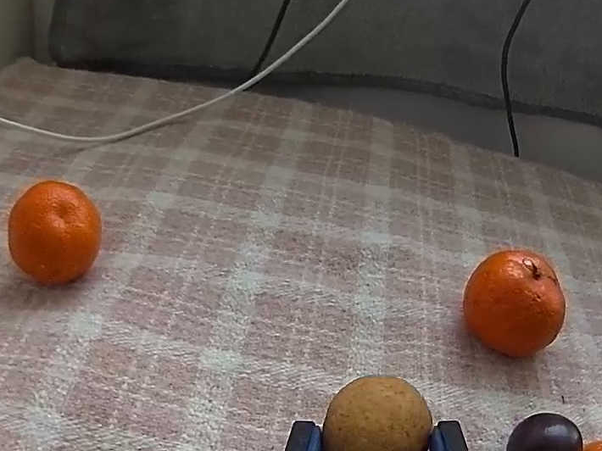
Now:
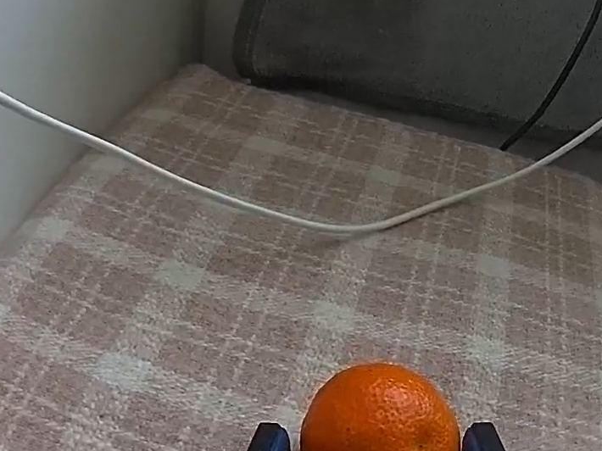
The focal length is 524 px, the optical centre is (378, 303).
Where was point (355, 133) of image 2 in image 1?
[118, 88]
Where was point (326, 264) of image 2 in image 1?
[69, 161]
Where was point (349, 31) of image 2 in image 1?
[128, 20]
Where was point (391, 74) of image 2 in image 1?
[160, 48]
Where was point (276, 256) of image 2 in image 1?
[39, 160]
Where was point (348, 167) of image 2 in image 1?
[104, 108]
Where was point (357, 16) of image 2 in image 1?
[133, 7]
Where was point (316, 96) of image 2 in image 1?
[107, 72]
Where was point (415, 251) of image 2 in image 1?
[132, 150]
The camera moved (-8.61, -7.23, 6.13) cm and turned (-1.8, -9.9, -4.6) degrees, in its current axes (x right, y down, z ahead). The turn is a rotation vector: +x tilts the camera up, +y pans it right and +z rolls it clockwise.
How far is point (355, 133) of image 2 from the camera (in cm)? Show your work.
In image 1: (118, 88)
Lens distortion: too large to triangulate
Depth by eye ≈ 22.2 cm
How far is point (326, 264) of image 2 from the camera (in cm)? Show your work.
In image 1: (69, 161)
Lens distortion: too large to triangulate
Depth by eye ≈ 17.0 cm
